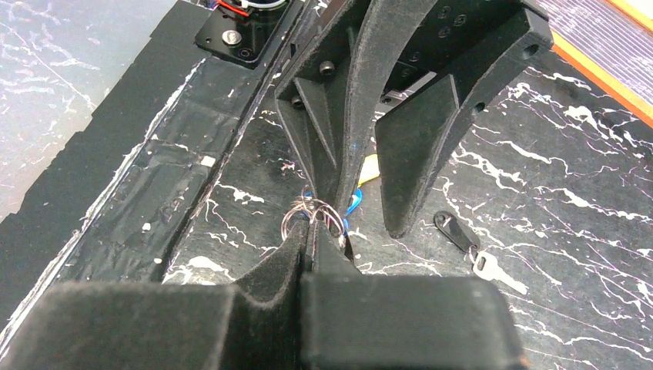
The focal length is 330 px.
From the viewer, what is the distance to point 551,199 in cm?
34.4

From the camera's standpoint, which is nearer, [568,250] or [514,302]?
[514,302]

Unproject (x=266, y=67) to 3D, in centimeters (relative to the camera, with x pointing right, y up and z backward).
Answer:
(-6.4, 12.8, -35.3)

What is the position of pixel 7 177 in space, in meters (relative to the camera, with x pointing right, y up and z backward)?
(-0.254, 0.009, -0.262)

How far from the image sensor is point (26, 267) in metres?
0.239

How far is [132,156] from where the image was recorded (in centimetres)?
28.6

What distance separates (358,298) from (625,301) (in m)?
0.404

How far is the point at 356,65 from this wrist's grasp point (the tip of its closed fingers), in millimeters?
71

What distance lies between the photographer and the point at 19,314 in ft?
0.743

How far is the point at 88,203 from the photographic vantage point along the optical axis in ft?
0.864

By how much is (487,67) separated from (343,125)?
0.070 metres

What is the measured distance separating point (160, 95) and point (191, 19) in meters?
0.106

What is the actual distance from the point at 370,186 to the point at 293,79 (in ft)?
0.559

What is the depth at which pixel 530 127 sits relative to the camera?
1.251 ft

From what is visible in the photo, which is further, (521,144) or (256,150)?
(521,144)

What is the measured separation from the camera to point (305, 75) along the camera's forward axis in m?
0.159

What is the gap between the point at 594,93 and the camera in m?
0.424

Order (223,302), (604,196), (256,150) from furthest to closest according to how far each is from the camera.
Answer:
(604,196), (256,150), (223,302)

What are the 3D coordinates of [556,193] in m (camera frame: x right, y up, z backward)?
(0.241, -0.006, -0.348)

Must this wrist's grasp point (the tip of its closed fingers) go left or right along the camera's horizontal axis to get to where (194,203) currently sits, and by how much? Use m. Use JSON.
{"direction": "left", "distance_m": 0.104}

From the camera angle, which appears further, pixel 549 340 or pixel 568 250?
pixel 568 250

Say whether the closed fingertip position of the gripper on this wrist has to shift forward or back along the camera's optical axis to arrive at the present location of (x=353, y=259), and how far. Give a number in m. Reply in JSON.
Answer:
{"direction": "forward", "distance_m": 0.134}

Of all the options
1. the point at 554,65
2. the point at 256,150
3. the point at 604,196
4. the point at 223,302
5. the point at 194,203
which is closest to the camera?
the point at 223,302

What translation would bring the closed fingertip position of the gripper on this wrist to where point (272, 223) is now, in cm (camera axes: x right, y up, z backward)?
(-3.8, -1.2, -13.5)

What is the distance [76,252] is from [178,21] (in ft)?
0.830

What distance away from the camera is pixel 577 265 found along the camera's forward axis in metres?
0.318

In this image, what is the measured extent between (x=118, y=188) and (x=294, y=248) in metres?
0.235
